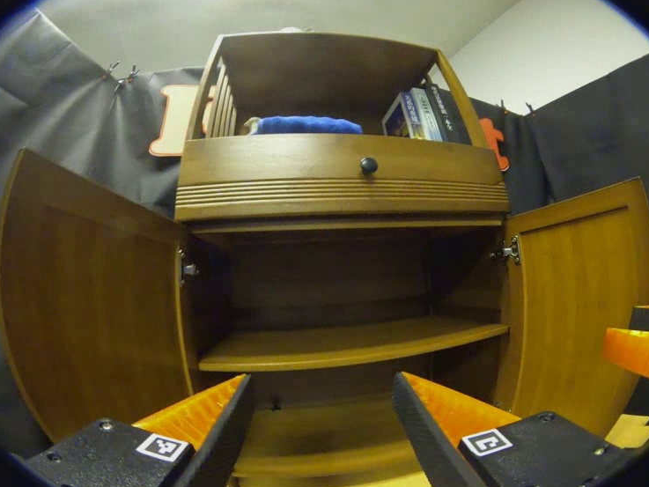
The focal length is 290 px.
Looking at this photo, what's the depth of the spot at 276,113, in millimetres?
773 millimetres
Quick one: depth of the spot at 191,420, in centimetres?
8.3 centimetres
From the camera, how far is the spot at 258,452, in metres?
0.446 metres
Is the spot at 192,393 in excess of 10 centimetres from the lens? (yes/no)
yes
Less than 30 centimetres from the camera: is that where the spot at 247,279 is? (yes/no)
no
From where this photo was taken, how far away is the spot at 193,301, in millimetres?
368 millimetres
